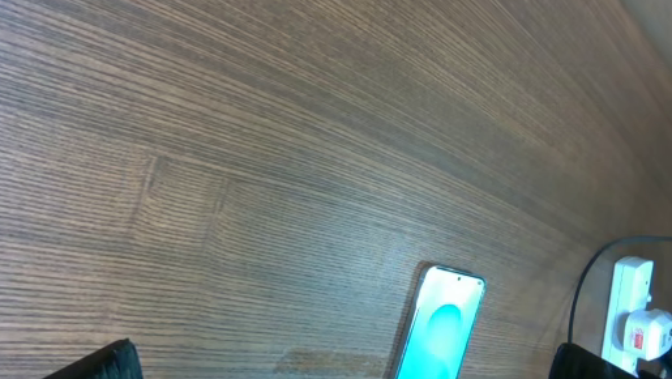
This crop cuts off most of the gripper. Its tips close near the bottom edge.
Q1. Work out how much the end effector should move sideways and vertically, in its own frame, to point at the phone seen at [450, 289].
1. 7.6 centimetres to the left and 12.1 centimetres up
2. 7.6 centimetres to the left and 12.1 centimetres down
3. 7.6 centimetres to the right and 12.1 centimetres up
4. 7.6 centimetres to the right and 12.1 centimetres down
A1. 4. 7.6 centimetres to the right and 12.1 centimetres down

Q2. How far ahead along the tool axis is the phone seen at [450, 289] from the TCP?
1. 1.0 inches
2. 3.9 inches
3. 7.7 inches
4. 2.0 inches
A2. 3. 7.7 inches

